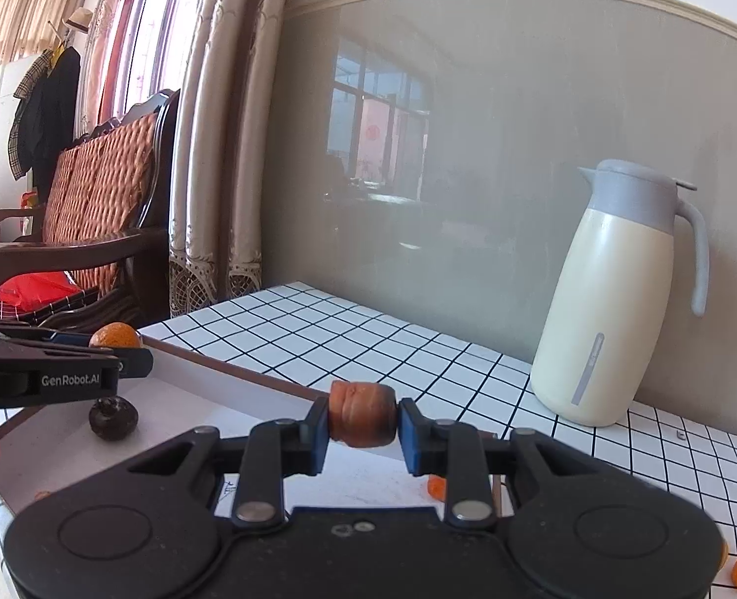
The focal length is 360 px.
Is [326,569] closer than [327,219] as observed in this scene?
Yes

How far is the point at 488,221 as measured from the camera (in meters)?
0.48

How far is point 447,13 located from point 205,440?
613mm

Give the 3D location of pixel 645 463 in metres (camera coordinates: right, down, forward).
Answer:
(0.283, 0.161, 0.265)

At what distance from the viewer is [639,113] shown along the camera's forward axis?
32.7 cm

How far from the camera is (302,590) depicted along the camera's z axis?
3.8 cm

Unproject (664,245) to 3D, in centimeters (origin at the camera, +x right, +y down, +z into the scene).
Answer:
(28.4, -5.6, 26.6)

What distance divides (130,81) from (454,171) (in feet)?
6.16

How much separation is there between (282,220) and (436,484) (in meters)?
0.57

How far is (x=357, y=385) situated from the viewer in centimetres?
13.8

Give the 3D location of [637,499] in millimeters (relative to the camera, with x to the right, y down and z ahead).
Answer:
(52, 37, 49)

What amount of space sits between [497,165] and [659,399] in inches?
15.53

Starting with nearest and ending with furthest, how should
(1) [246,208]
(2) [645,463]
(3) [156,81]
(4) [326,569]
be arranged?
(4) [326,569] < (2) [645,463] < (1) [246,208] < (3) [156,81]

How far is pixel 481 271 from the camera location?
1.631ft

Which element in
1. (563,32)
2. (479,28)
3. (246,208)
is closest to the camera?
(563,32)

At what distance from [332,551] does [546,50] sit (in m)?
0.56

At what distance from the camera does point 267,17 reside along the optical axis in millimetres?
497

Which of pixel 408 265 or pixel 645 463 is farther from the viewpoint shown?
pixel 408 265

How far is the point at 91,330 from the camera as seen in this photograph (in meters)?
0.62

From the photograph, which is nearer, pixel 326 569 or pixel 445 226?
pixel 326 569

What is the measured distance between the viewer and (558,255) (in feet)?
1.42

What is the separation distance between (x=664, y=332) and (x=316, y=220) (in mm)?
578

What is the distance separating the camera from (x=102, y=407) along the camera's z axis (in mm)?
226
